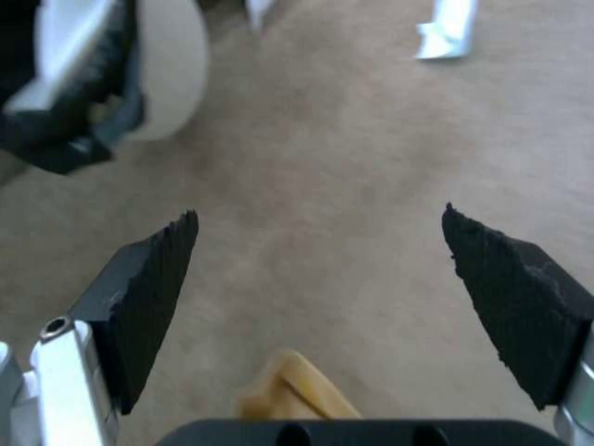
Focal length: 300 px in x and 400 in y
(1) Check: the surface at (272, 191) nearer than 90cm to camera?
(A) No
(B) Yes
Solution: (B)
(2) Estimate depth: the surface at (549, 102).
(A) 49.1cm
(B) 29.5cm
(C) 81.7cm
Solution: (A)
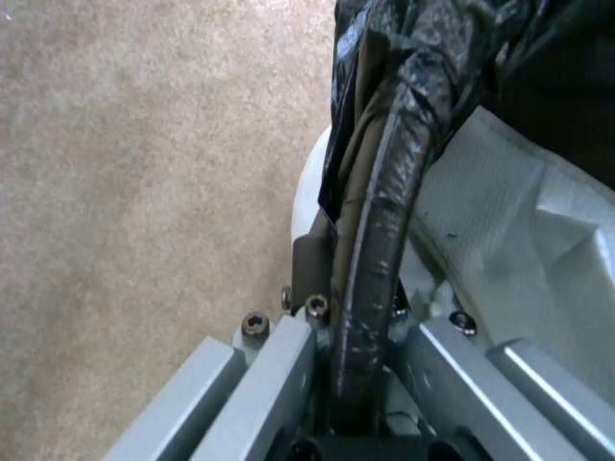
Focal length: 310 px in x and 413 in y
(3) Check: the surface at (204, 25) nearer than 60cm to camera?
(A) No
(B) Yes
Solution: (B)
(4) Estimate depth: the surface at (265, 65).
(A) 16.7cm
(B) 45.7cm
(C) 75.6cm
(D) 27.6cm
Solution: (B)
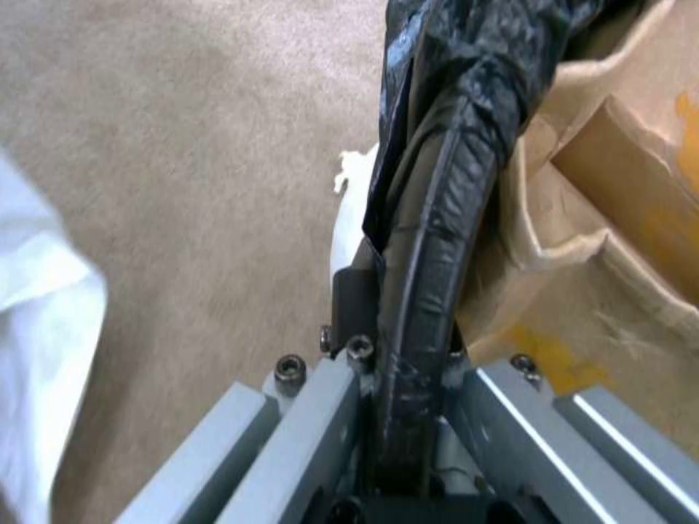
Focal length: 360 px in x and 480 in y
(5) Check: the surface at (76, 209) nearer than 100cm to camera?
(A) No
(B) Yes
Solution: (B)
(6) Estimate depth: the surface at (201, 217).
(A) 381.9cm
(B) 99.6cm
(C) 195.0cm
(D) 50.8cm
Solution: (D)
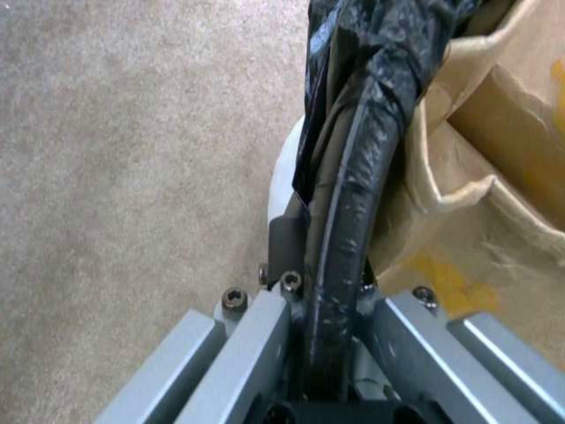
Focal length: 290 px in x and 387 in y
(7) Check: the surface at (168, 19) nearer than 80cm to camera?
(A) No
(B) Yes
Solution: (B)
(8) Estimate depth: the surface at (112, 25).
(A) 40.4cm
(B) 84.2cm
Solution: (A)
